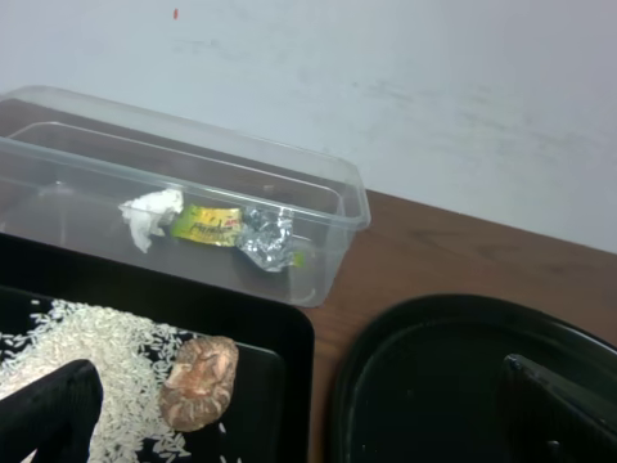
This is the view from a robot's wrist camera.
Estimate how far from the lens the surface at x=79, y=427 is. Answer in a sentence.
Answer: Judging by eye, the surface at x=79, y=427 is 8.5 cm from the camera.
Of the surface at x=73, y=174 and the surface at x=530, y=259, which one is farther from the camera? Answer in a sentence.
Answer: Of the surface at x=530, y=259 and the surface at x=73, y=174, the one with the larger depth is the surface at x=530, y=259.
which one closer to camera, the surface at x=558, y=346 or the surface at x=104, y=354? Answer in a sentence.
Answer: Of the surface at x=558, y=346 and the surface at x=104, y=354, the lower depth value goes to the surface at x=104, y=354.
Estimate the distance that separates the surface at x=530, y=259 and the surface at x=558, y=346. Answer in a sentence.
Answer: The direct distance between the surface at x=530, y=259 and the surface at x=558, y=346 works out to 18.8 cm.
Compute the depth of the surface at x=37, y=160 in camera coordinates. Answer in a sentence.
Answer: Along the camera's viewing axis, the surface at x=37, y=160 is 28.9 cm out.
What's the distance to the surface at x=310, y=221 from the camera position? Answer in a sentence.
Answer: The image puts the surface at x=310, y=221 at a depth of 31.7 cm.
